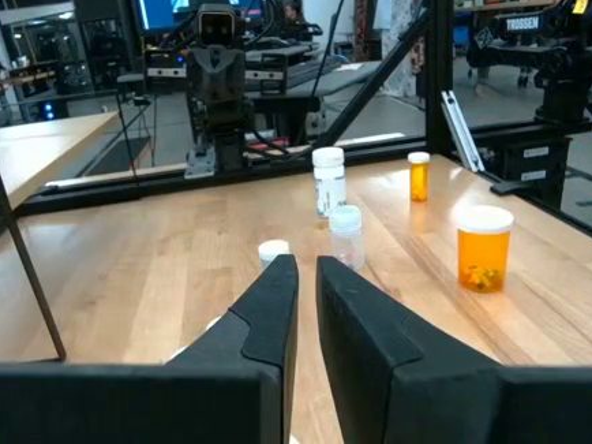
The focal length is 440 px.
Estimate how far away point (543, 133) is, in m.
0.768
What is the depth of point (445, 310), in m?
0.369
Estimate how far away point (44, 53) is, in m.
4.166
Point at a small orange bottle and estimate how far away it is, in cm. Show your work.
Position in the image: (418, 157)
Opposite edges: (418, 152), (418, 201)
Size in pixels = 201 - 152 = 49 px
Physical size ≈ 6.6 cm
Distance from the camera = focal length * physical size / size in pixels = 440 * 6.6 / 49 = 59.3 cm
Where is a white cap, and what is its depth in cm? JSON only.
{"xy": [482, 219], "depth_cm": 37.5}
